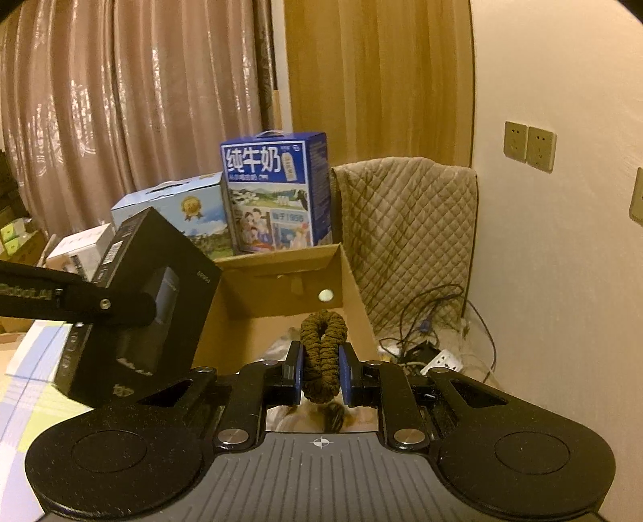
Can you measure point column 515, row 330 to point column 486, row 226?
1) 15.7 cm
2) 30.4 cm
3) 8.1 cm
2

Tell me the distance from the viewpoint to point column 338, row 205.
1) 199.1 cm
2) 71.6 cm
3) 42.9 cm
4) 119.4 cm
2

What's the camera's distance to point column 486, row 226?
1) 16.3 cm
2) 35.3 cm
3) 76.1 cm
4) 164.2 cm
3

